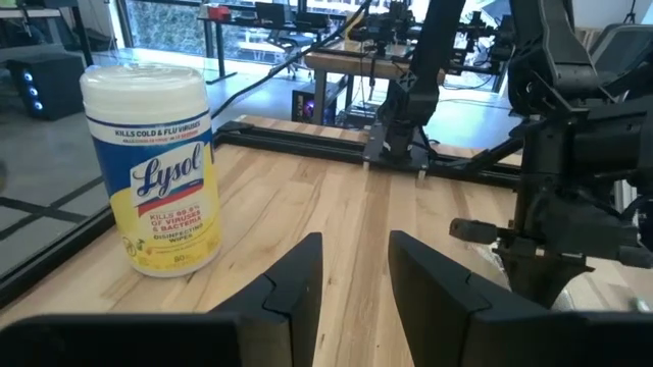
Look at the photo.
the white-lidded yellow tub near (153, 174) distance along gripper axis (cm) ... 19.1
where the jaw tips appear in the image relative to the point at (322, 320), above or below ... above
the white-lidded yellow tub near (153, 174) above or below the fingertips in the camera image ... above
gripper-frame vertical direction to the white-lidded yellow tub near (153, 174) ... down
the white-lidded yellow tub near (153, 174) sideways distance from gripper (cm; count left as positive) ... 17.2
